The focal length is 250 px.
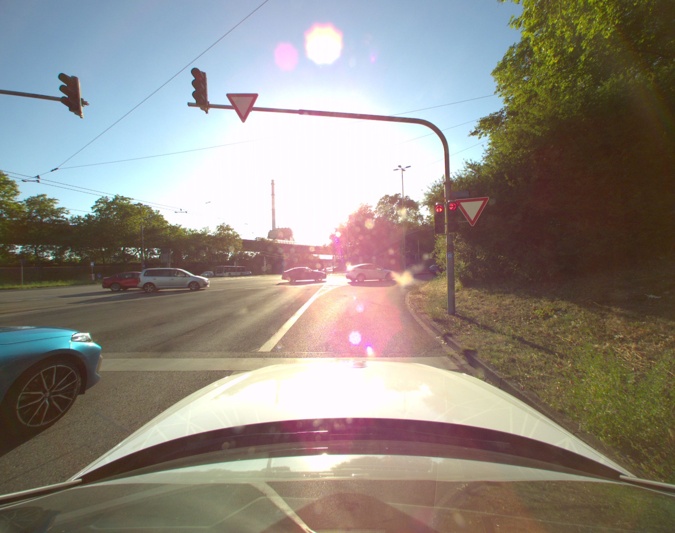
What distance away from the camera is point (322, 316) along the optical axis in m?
7.63

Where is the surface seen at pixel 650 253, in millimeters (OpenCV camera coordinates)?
(7219, -255, 5909)

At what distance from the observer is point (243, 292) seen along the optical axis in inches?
613

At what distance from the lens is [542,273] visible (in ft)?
23.3

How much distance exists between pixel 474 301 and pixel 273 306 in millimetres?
6991

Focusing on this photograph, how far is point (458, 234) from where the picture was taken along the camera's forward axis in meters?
9.36

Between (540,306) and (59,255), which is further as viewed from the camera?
(59,255)

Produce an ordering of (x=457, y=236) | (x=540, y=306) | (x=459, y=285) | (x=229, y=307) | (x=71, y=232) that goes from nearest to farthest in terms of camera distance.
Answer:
(x=540, y=306) → (x=457, y=236) → (x=229, y=307) → (x=459, y=285) → (x=71, y=232)

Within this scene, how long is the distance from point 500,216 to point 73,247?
3260 inches

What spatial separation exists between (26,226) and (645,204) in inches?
3117

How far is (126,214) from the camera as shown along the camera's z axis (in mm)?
52417

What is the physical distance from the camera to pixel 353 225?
7907cm

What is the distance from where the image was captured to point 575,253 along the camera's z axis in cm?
627

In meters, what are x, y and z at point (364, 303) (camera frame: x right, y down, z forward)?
(0.89, 1.52, 10.07)

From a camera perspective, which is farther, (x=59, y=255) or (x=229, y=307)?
(x=59, y=255)

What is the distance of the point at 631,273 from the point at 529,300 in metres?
1.92

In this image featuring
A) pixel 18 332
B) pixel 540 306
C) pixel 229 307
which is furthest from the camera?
pixel 229 307

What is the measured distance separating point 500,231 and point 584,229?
6.60 ft

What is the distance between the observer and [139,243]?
5510cm

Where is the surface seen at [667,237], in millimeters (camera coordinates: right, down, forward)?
(7370, -614, 5732)

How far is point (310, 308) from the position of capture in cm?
905

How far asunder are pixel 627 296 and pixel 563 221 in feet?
10.1

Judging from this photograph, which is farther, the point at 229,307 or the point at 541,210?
the point at 229,307
